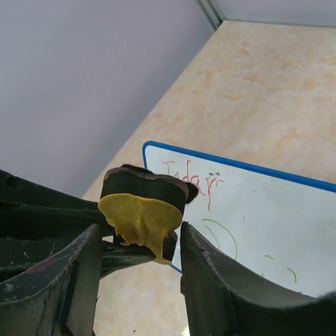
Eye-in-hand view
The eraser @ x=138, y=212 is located 1.3 cm from the end effector's fingertips.
